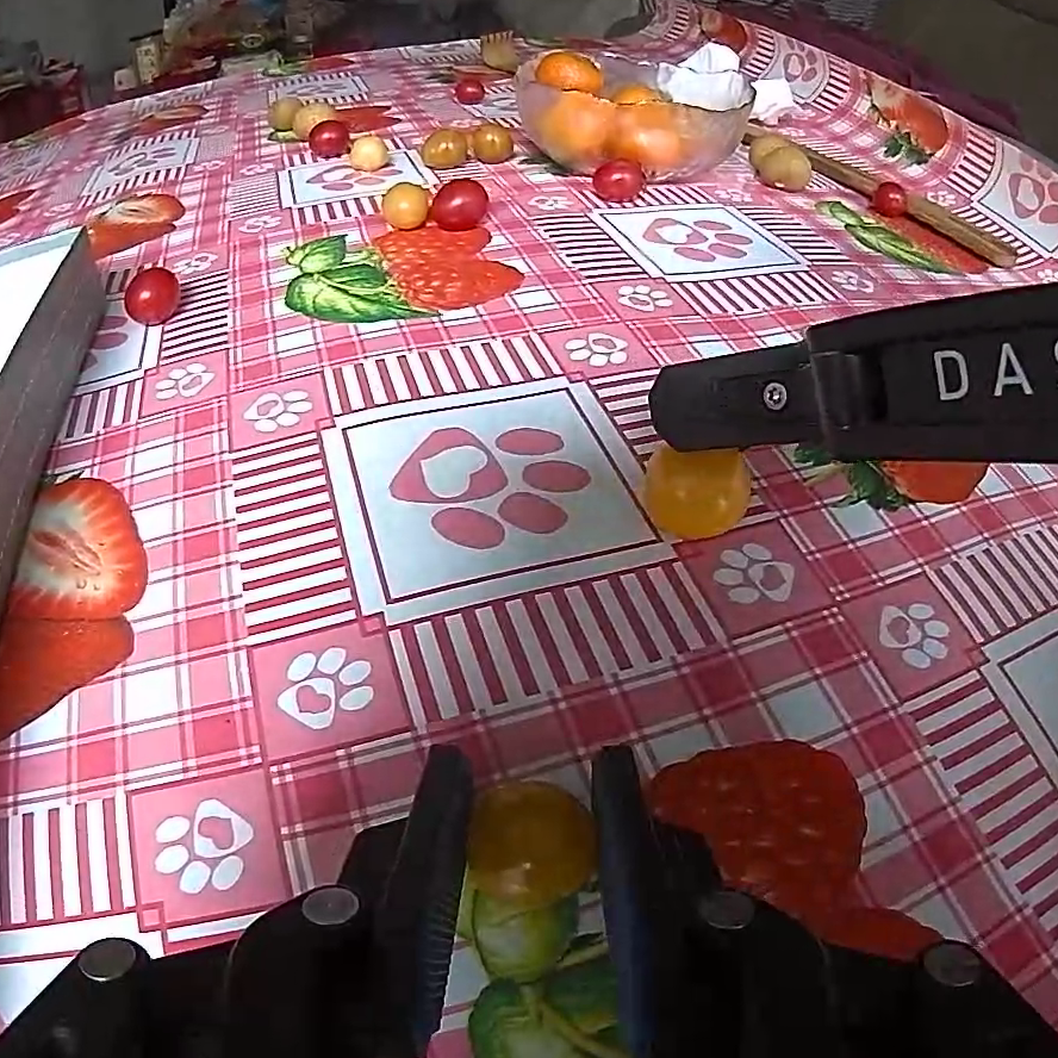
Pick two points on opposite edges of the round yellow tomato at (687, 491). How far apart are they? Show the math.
True span ≈ 2.4 cm
Endpoints: (644, 488), (748, 497)
Span in pixels = √((748 − 644)² + (497 − 488)²) = 104 px
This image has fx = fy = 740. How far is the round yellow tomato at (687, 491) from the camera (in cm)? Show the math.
Distance = focal length × true span ÷ span in pixels = 740 × 2.4 ÷ 104 = 17.1 cm
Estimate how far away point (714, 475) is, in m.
0.157
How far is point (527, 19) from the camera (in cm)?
181.6
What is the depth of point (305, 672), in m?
0.142
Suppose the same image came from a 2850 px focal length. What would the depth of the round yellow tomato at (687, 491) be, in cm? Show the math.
Distance = focal length × true span ÷ span in pixels = 2850 × 2.4 ÷ 104 = 65.8 cm
